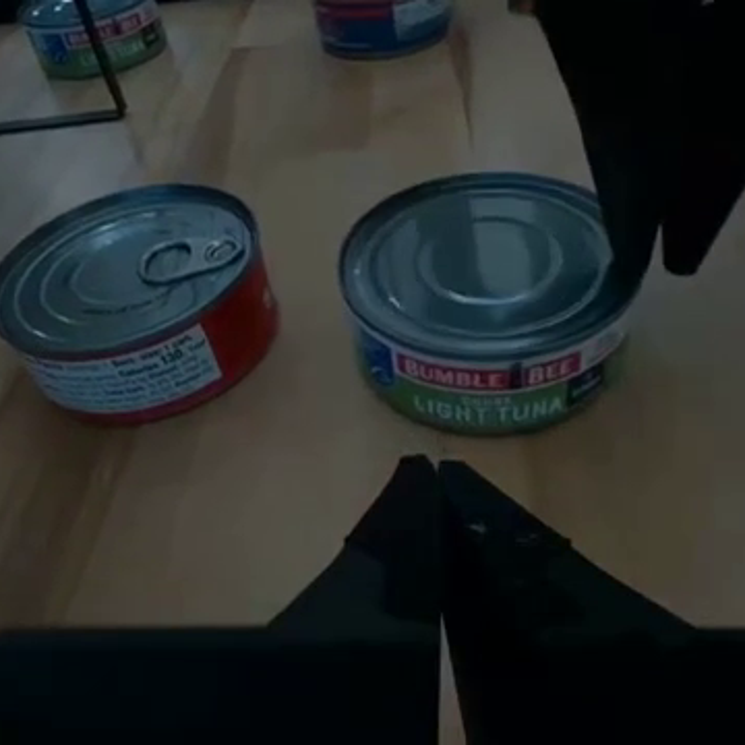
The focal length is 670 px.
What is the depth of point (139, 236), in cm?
22.2
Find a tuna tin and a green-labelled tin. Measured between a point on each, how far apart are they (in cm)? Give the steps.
Tuna tin: at (127, 301), depth ~ 19.8 cm
Green-labelled tin: at (67, 38), depth ~ 40.0 cm
Difference across the image ~ 21.5 cm
Depth difference = 40.0 - 19.8 = 20.2 cm
Distance = sqrt(difference across the image**2 + depth difference**2) = sqrt(21.5**2 + 20.2**2) = 29.5 cm
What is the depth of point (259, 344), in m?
0.213
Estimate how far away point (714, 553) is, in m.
0.154
